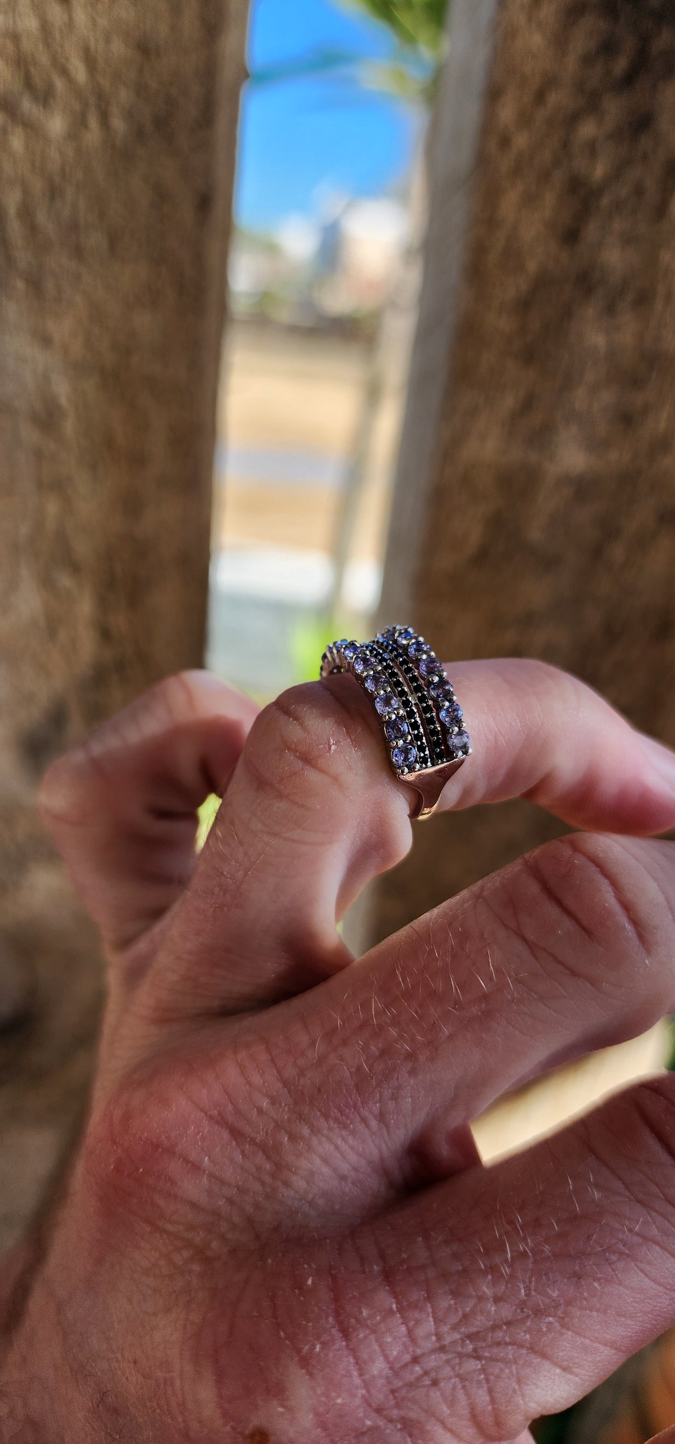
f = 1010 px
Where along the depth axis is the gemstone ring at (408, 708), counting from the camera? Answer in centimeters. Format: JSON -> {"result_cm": 11.8}
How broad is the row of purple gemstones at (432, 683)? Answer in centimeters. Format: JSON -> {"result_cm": 0.3}
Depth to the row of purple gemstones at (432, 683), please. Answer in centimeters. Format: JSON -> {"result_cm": 12.3}
